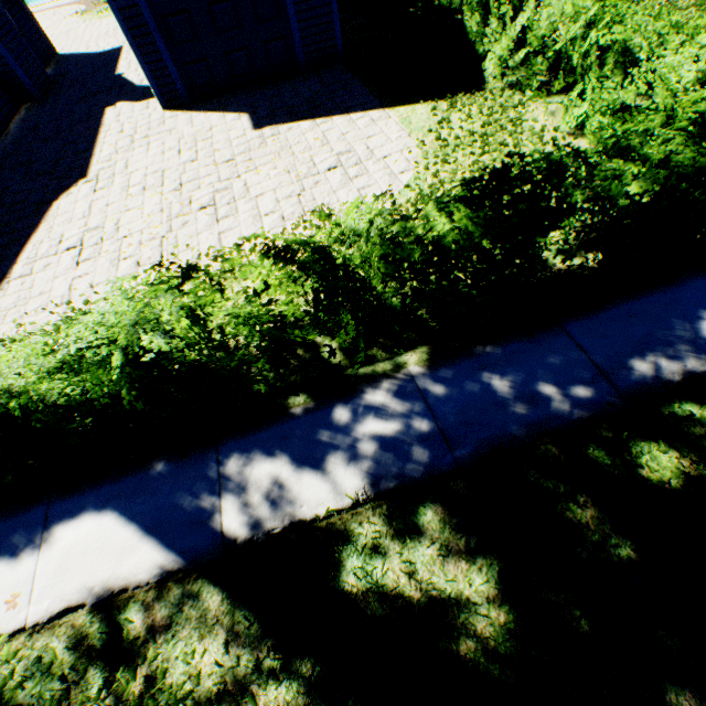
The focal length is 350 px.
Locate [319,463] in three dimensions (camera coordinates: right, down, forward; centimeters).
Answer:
(-33, 109, 347)

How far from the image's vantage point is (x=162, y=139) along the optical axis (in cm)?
862

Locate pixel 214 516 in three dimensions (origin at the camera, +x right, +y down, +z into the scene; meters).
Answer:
(-1.30, 1.54, 3.33)

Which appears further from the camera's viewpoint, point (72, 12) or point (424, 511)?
point (72, 12)

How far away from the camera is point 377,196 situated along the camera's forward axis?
344 centimetres

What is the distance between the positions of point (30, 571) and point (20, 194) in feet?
28.3

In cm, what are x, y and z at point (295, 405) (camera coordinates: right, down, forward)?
(-63, 57, 387)

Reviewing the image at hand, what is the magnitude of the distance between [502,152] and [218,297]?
556cm

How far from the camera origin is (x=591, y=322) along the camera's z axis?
3947 mm

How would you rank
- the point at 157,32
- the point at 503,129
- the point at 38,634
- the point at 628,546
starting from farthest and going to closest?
the point at 157,32
the point at 503,129
the point at 38,634
the point at 628,546

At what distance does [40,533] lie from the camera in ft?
11.4

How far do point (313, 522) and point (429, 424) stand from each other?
4.70 ft

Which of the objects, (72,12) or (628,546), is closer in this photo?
(628,546)

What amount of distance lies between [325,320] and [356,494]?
161cm

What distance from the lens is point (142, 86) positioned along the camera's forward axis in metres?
11.1

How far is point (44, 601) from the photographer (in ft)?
10.2

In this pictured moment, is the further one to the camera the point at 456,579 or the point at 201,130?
the point at 201,130

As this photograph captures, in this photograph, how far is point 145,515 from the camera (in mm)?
3422

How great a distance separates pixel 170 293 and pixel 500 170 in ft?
11.1

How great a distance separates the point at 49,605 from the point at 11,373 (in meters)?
2.07

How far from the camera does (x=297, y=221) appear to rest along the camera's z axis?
591cm

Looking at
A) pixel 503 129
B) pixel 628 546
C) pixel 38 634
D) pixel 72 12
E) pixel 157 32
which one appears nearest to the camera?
pixel 628 546

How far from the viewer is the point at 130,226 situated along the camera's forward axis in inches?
259
